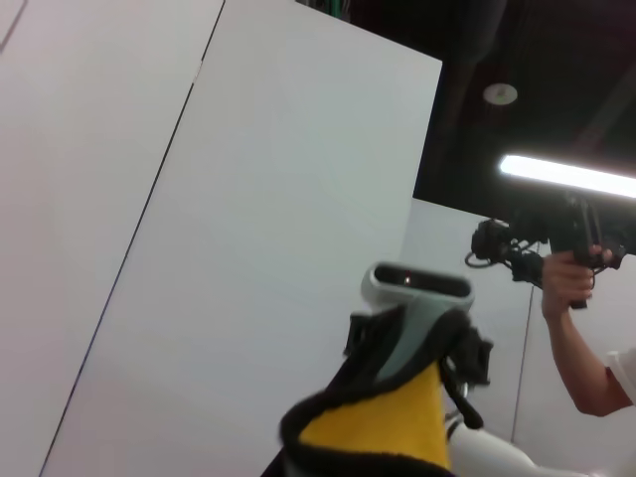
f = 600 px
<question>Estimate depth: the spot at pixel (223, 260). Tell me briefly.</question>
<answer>About 33.9 in from the camera.</answer>
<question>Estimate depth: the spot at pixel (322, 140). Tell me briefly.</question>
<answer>About 37.4 in from the camera.</answer>
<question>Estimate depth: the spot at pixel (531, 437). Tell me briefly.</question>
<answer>About 53.0 in from the camera.</answer>
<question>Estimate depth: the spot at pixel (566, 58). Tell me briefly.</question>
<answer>About 148.2 in from the camera.</answer>
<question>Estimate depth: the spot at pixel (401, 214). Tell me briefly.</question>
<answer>About 37.1 in from the camera.</answer>
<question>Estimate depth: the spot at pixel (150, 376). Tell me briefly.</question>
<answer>About 31.4 in from the camera.</answer>
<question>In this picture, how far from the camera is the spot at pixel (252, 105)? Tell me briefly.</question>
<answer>Depth: 36.9 in.</answer>
